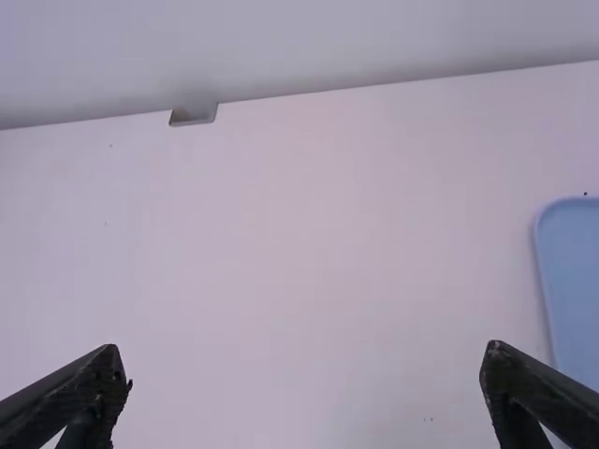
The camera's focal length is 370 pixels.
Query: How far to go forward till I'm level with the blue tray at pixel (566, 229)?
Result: Roughly 8.2 in
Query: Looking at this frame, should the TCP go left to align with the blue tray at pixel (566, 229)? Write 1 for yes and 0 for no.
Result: 0
